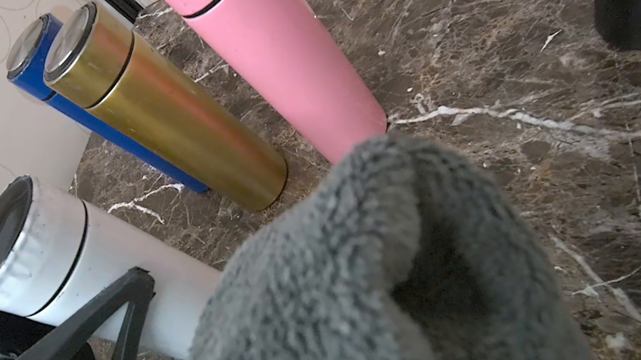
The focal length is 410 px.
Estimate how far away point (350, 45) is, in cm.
42.2
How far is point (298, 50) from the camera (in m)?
0.26
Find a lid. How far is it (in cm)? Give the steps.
Position in the image: (91, 48)
Edges: (63, 95), (114, 16)
Apparent size = sqrt((114 - 63)**2 + (95 - 16)**2) = 94 px
Physical size ~ 5.9 cm
Distance from the camera = focal length * physical size / apparent size = 410 * 5.9 / 94 = 25.7 cm
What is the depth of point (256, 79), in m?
0.28
